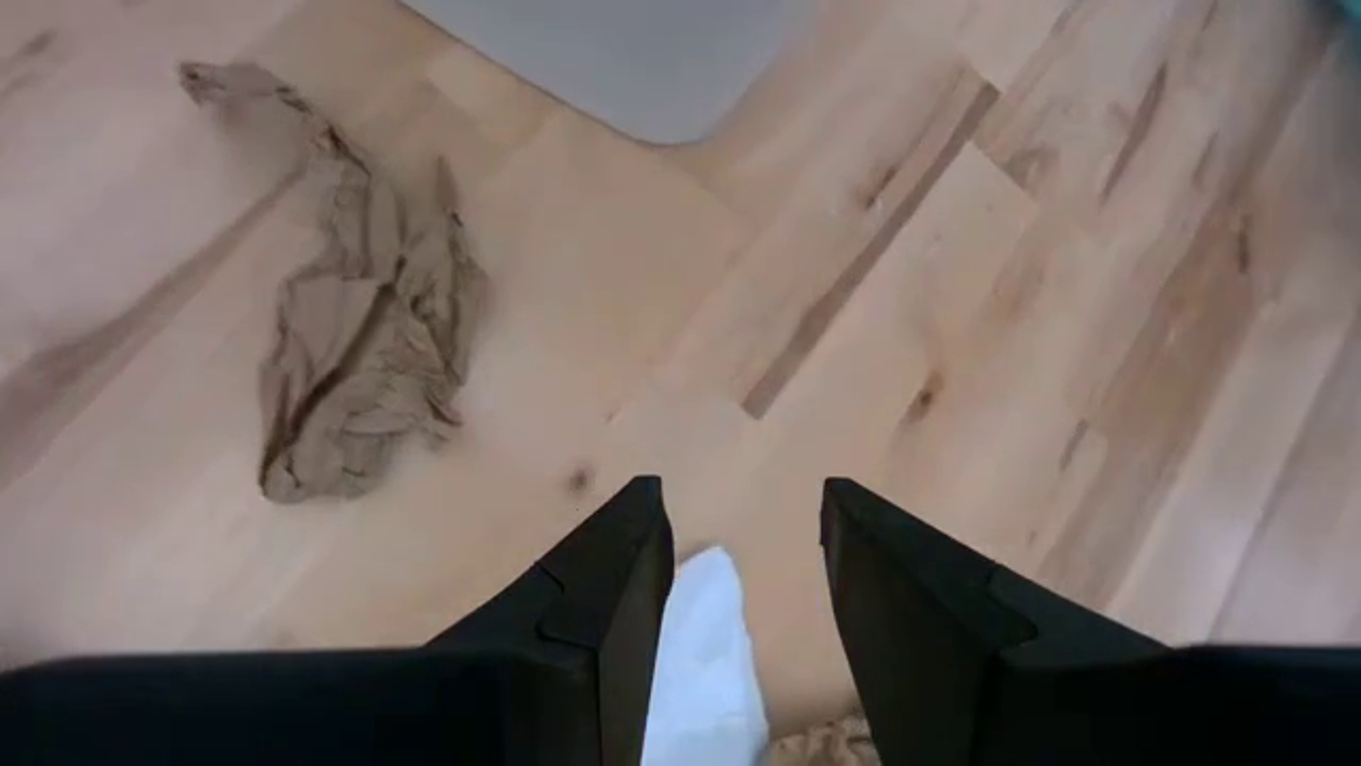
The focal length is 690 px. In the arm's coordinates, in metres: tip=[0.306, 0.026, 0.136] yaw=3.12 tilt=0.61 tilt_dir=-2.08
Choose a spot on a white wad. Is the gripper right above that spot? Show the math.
White wad: at (702, 660)
Going straight down, the gripper lands at: (592, 515)
Offset right in the image ≈ 0.038 m
Offset up in the image ≈ -0.049 m
Image right, in the arm's axes = (cos(yaw), sin(yaw)) = (cos(3.12), sin(3.12)) = (-1.000, 0.022)
Image up, in the arm's axes = (-sin(yaw), cos(yaw)) = (-0.022, -1.000)
Move = offset right * image right + offset up * image up = 0.038 * (-1.000, 0.022) + (-0.049) * (-0.022, -1.000) = (-0.037, 0.050) m
Goal = tip + move = (0.306, 0.026) + (-0.037, 0.050) = (0.269, 0.076) m
Distance to move = sqrt((-0.037)^2 + 0.050^2) = 0.062 m
Lined up (within 0.02 m)? 0.062 >= 0.02, so no
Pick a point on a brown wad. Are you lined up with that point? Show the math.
Brown wad: at (364, 343)
Going straight down, the gripper lands at: (592, 515)
Offset right in the image ≈ -0.075 m
Offset up in the image ≈ 0.053 m
Image right, in the arm's axes = (cos(yaw), sin(yaw)) = (cos(3.12), sin(3.12)) = (-1.000, 0.022)
Image up, in the arm's axes = (-sin(yaw), cos(yaw)) = (-0.022, -1.000)
Move = offset right * image right + offset up * image up = -0.075 * (-1.000, 0.022) + 0.053 * (-0.022, -1.000) = (0.074, -0.055) m
Goal = tip + move = (0.306, 0.026) + (0.074, -0.055) = (0.380, -0.029) m
Distance to move = sqrt(0.074^2 + (-0.055)^2) = 0.092 m
Lined up (within 0.02 m)? 0.092 >= 0.02, so no
